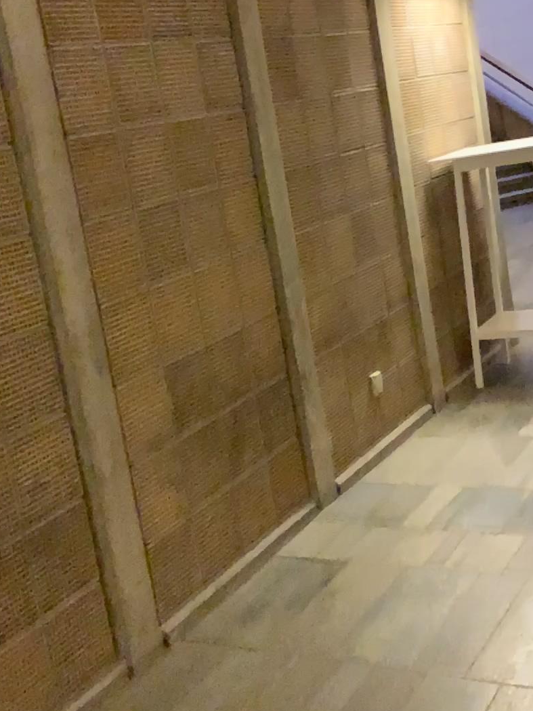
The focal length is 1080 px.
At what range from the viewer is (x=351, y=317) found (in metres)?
4.58

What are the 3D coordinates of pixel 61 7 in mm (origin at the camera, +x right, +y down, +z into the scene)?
(-594, -1009, 3063)

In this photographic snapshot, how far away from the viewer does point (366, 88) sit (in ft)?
15.9

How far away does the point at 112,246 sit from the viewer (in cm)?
324

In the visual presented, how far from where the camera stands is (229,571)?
3701mm

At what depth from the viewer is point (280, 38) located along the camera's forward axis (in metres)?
4.14

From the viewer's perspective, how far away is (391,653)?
3.08m

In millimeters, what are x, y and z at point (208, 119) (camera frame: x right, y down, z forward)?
(-199, -819, 3710)

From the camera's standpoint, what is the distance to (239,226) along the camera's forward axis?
3846 mm

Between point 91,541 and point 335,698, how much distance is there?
2.62 feet

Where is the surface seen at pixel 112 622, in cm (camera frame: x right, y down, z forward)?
(-45, 77, 318)

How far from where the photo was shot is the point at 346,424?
4.51m

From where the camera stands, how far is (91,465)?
3113mm

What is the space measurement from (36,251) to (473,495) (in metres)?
1.99
